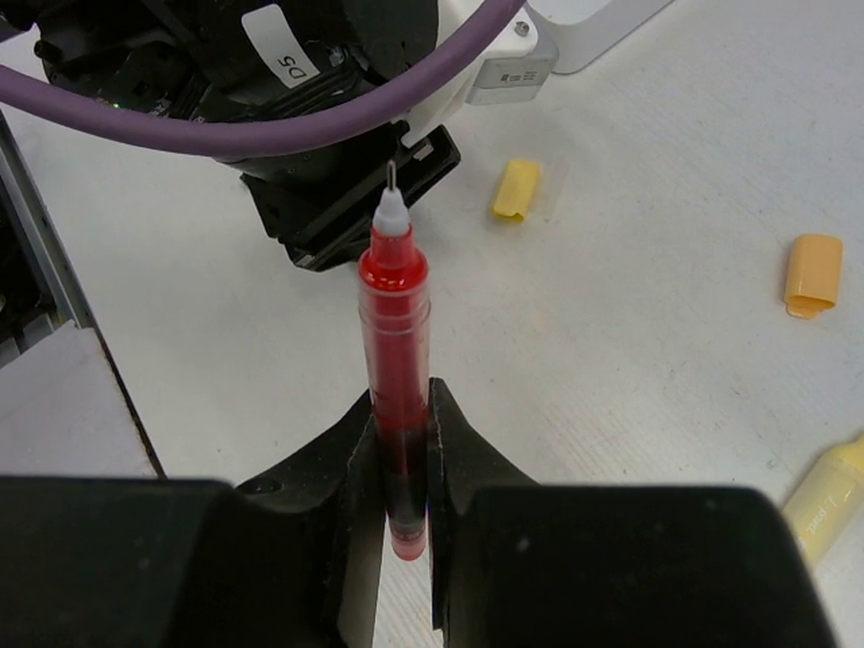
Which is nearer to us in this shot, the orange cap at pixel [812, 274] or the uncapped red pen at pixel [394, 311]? the uncapped red pen
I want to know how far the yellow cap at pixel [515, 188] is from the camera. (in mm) 332mm
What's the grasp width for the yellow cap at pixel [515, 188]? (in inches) 1.0in
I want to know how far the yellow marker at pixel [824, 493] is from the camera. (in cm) 25.3cm
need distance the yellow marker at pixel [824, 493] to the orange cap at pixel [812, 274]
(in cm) 11.3cm
